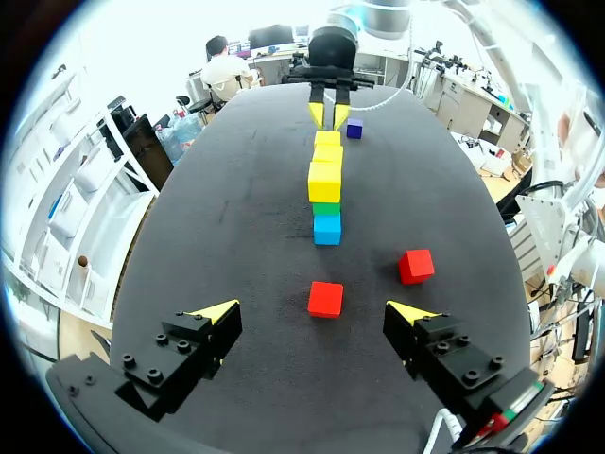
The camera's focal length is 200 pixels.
Question: Compared with the end blue cube at (326, 224), is the red cube at (326, 295) down or up in the picture?
Answer: Down.

Question: Which way does the purple cube at (354, 125) have to go in the picture to reach the end blue cube at (326, 224)? Up or down?
Answer: Down.

Question: Is the yellow cube at (324, 180) narrow enough for the jaws at an opening of 6cm?
Answer: Yes.

Question: Would carrying the purple cube at (354, 125) to the end blue cube at (326, 224) move it farther from the camera or closer to the camera?
Answer: Closer.

Question: Is the red cube at (326, 295) wider than 2cm in width?
Answer: Yes.

